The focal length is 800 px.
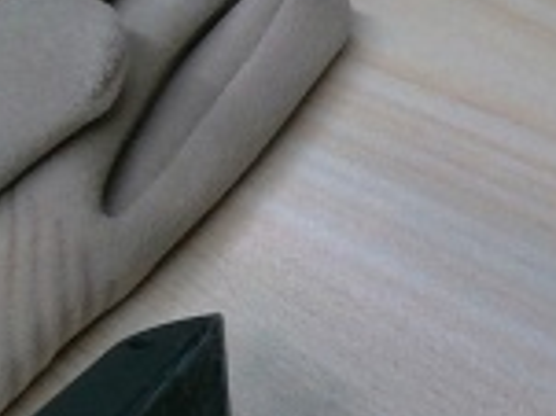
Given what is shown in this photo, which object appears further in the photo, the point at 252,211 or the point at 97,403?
the point at 252,211

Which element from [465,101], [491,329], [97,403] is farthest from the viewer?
[465,101]

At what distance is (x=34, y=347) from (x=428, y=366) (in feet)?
0.176

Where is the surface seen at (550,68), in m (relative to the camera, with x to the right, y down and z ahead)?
(0.047, -0.025, 0.137)

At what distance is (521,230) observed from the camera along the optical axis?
0.119 metres

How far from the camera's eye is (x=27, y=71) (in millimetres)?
141

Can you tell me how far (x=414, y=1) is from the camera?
151 millimetres

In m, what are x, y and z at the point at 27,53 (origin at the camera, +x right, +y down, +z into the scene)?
(-0.038, -0.024, 0.143)

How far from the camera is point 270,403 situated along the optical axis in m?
0.112

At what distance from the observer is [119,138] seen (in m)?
0.142

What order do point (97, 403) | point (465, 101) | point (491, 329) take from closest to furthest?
point (97, 403) < point (491, 329) < point (465, 101)

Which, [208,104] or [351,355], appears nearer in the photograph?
[351,355]

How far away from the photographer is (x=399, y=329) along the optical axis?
114mm

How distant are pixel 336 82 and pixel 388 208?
0.028 m

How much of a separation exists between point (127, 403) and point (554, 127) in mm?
87

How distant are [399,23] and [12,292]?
79 mm

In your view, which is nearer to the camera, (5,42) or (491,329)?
(491,329)

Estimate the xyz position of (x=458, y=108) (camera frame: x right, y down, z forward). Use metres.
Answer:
(0.031, -0.017, 0.135)

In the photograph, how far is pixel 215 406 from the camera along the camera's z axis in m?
0.087

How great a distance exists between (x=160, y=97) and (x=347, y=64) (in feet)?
0.106

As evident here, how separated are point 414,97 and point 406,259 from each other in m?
0.032

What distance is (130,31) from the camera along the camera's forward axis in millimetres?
154

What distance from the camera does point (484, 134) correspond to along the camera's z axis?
131 millimetres
